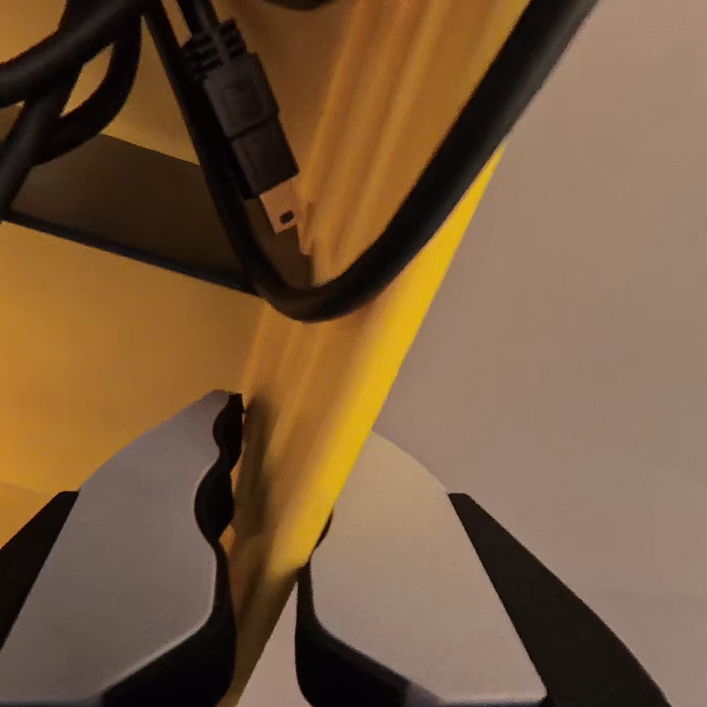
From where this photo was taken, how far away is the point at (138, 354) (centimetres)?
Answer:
17.1 centimetres
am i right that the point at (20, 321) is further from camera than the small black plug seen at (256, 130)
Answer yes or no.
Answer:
yes
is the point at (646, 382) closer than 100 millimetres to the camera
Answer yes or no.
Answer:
no
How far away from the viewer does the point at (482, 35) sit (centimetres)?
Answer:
6.9 centimetres
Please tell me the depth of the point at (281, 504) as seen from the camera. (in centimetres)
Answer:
9.2 centimetres
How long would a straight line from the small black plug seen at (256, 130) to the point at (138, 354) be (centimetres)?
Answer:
9.6 centimetres
